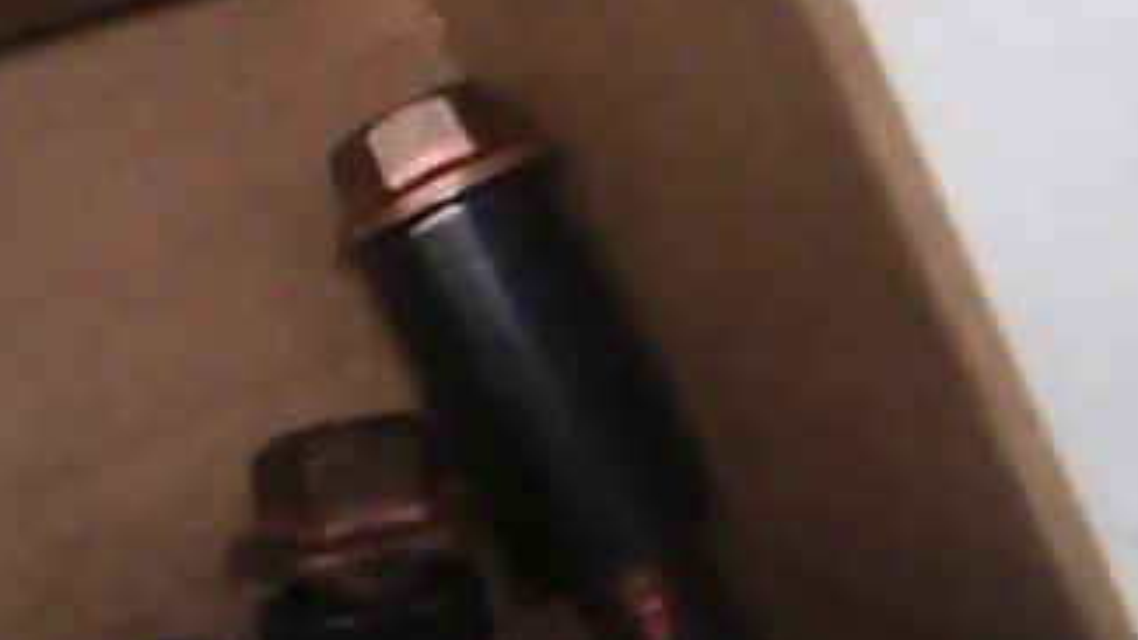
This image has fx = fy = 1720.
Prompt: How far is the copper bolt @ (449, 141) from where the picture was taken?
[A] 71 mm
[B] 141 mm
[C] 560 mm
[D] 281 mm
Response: B

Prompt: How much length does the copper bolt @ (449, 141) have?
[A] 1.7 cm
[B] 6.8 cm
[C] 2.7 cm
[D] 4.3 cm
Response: A

